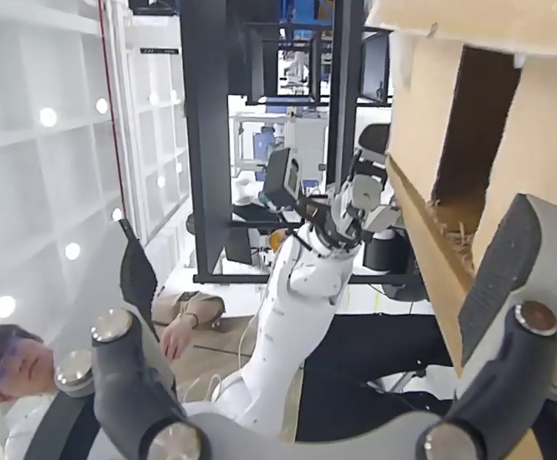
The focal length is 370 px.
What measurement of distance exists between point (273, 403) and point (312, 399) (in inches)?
11.28

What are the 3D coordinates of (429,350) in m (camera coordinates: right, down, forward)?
(0.385, 0.322, 0.964)

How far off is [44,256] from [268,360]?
5115 mm

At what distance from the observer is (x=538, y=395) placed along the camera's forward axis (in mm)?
63

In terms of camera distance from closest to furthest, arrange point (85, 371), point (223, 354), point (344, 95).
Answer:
point (85, 371), point (344, 95), point (223, 354)

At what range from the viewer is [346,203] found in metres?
0.437

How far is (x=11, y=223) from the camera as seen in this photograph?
4.484m

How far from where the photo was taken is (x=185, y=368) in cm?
95.0

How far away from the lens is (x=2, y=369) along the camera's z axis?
2.968ft

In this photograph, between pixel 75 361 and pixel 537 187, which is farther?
pixel 537 187

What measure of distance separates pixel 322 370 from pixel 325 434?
12.7cm

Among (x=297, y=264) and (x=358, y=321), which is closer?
(x=297, y=264)

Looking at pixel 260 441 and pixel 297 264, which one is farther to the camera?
pixel 297 264

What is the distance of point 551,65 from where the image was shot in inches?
4.91

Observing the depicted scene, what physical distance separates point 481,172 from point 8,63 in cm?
543.2

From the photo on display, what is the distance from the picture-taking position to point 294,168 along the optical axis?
0.452 m

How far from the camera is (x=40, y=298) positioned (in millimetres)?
4879

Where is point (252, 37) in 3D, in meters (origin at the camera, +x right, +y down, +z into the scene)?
(-0.125, -0.784, 1.487)

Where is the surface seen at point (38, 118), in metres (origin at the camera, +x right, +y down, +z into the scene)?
(-2.895, -1.312, 4.649)

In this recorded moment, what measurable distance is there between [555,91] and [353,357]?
889 mm

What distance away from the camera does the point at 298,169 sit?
0.458 metres

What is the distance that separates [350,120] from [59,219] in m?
5.216

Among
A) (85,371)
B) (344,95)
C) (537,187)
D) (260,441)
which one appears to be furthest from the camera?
(344,95)
